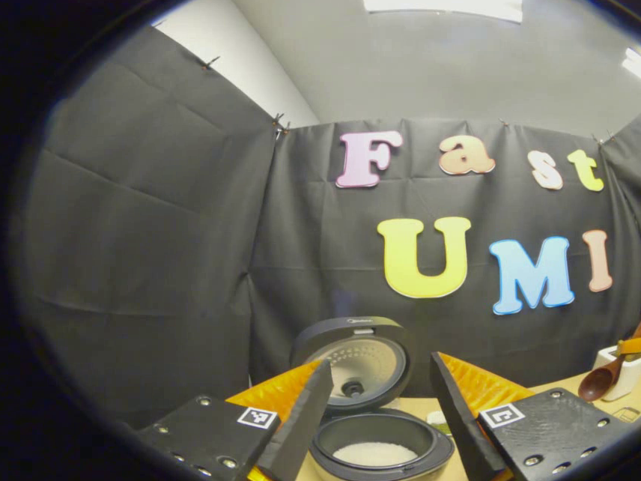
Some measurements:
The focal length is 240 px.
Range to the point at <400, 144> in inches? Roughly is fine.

41

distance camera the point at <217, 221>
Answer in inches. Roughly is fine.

37

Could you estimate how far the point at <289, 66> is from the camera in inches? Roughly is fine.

84

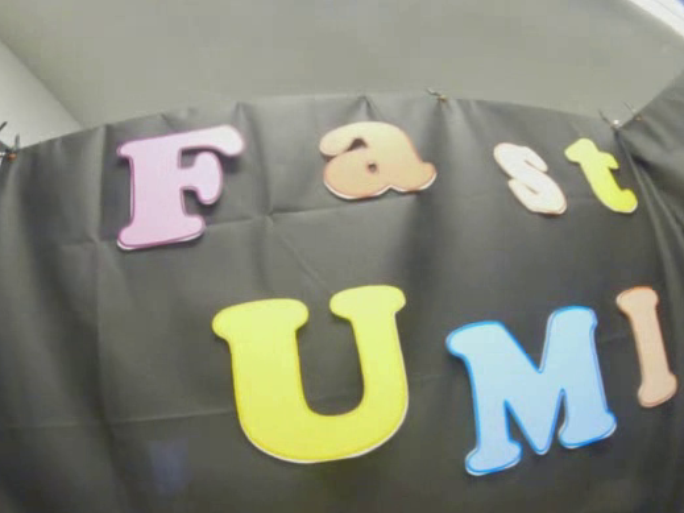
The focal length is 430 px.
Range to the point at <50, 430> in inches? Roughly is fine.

23

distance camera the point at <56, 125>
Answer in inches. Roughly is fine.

87

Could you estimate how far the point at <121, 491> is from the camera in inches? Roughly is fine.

22

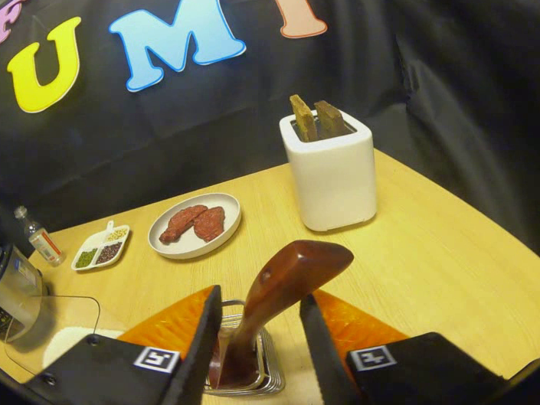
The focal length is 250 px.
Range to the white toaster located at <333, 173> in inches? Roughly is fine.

12

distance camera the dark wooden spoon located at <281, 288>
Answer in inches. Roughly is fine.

4

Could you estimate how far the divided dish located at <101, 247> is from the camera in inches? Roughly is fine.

18

